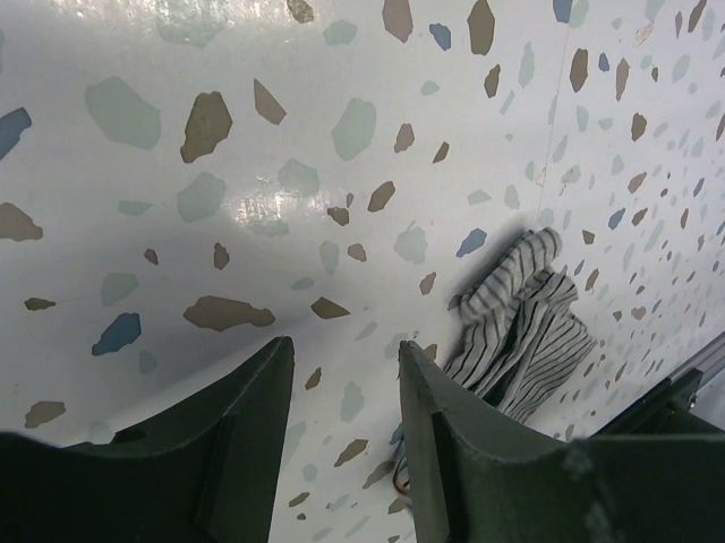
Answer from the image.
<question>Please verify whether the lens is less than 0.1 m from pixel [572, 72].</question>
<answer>No.</answer>
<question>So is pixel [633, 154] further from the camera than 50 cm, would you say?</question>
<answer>No.</answer>
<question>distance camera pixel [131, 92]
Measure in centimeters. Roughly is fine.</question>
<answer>It's 11 cm away.</answer>
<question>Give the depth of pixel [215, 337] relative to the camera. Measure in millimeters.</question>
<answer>147 mm from the camera.</answer>
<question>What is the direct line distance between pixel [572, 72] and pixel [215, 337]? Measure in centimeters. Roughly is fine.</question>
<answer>Looks like 20 cm.</answer>
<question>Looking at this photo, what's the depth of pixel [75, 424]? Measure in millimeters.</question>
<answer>Looks like 130 mm.</answer>
